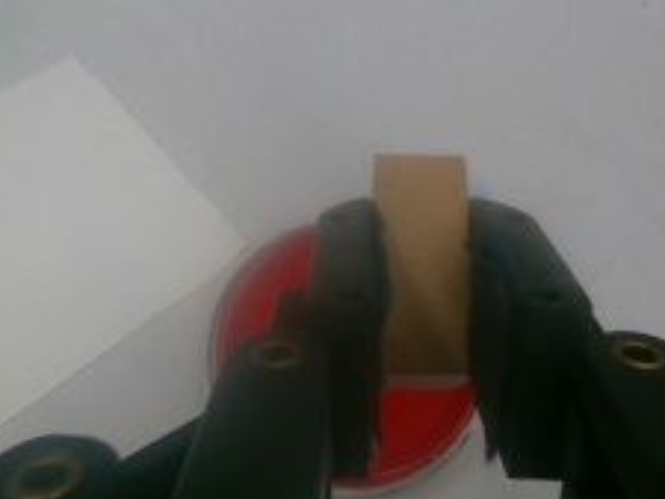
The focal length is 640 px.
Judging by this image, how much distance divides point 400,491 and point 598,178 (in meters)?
0.130

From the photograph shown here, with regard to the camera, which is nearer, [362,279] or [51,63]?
[362,279]

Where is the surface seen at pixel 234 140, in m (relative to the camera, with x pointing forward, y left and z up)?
(0.224, 0.033, 0.038)

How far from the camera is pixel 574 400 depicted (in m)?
0.073

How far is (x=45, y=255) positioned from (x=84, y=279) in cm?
1.5

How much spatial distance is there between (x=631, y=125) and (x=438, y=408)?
0.139m

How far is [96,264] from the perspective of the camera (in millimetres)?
202

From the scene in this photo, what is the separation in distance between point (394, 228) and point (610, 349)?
0.044m

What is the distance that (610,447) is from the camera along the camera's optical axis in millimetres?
63

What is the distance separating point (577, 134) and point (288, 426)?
20.5 cm

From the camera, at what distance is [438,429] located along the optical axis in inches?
6.76

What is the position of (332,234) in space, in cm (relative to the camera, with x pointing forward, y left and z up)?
(9.8, 0.0, 0.2)

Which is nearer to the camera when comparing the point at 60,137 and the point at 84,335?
the point at 84,335

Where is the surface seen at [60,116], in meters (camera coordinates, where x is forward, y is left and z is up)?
(0.224, 0.093, 0.046)

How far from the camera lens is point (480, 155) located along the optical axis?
0.745 feet

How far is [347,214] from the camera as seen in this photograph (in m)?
0.108

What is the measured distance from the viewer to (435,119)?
0.233 metres

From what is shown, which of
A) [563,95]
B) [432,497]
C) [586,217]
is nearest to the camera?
[432,497]

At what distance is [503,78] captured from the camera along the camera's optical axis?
0.243 m

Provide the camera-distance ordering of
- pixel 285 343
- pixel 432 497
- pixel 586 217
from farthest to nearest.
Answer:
pixel 586 217 → pixel 432 497 → pixel 285 343

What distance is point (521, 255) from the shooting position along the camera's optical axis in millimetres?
89

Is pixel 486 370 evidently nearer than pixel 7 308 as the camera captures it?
Yes

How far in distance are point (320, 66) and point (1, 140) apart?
0.113 meters
